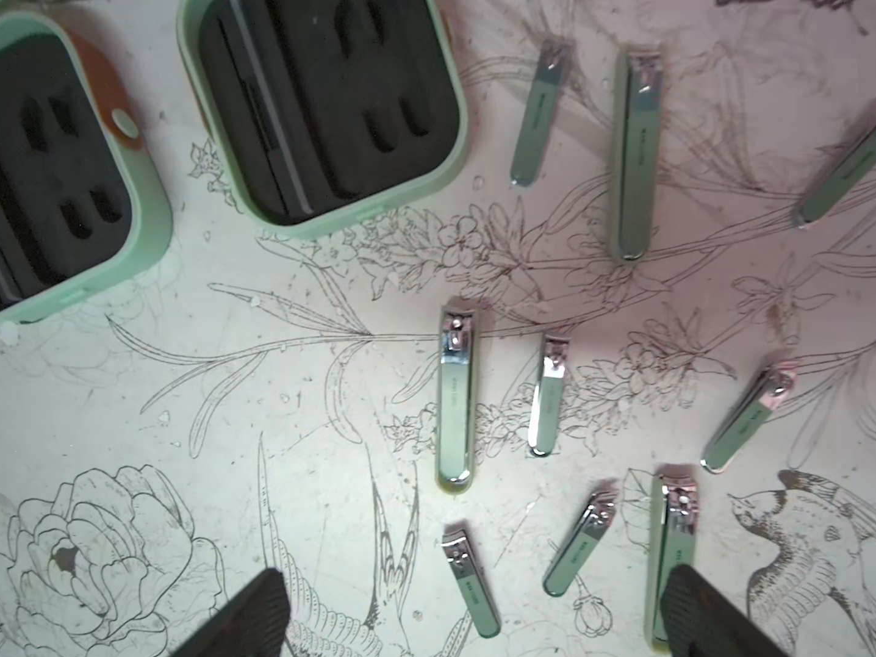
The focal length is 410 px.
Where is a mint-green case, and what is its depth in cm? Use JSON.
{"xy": [401, 194], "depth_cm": 17.7}
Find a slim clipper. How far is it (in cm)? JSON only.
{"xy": [596, 516], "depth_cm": 19.4}
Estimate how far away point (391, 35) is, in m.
0.176
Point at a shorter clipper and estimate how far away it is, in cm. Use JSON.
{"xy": [454, 545], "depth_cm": 20.2}
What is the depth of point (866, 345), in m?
0.192
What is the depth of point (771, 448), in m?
0.198
